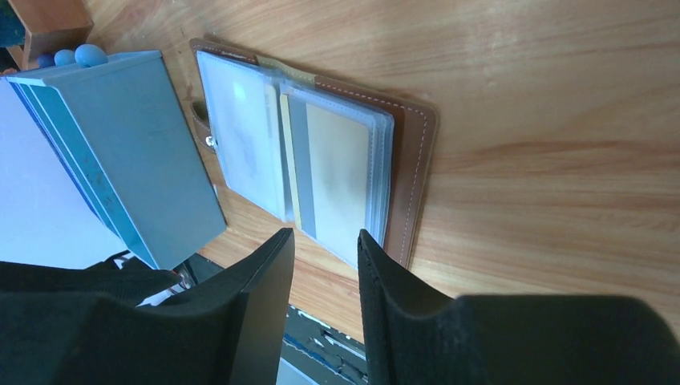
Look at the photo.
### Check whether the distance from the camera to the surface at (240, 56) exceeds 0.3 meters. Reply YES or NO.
NO

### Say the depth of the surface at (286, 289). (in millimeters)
128 millimeters

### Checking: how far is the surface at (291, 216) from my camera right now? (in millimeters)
216 millimeters

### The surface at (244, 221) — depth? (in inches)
12.0 inches

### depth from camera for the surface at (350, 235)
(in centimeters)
17.8 centimeters

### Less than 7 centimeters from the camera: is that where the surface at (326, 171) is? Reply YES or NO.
NO

